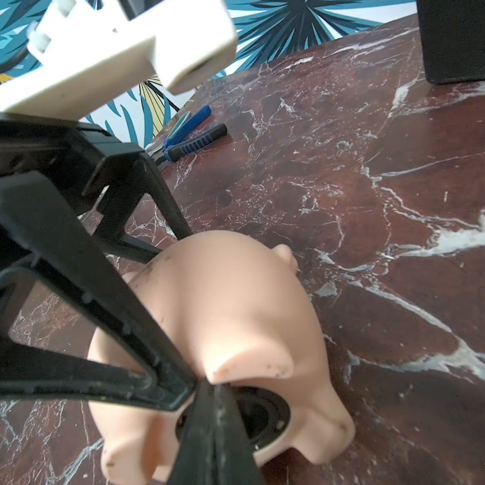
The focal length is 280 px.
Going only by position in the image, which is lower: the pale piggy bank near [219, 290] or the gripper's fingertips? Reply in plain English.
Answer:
In the image, the gripper's fingertips appear lower than the pale piggy bank near [219, 290].
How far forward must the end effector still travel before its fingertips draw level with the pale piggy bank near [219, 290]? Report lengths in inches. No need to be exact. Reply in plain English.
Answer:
To be level with the pale piggy bank near [219, 290], the gripper must still advance 1 inch.
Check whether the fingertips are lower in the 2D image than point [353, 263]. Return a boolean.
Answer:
True.
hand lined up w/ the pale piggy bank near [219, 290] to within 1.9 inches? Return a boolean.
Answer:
true
